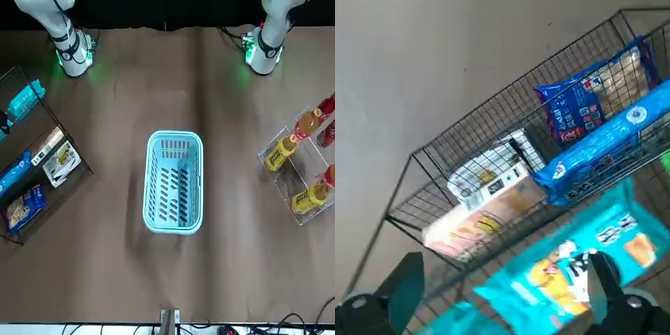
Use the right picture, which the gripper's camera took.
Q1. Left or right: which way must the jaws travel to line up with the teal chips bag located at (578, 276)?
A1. Right

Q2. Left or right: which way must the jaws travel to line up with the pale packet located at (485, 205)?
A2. Left

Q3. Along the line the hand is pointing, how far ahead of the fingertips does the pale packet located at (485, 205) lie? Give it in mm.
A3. 206 mm

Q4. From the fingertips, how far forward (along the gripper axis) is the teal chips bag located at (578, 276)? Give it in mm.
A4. 24 mm

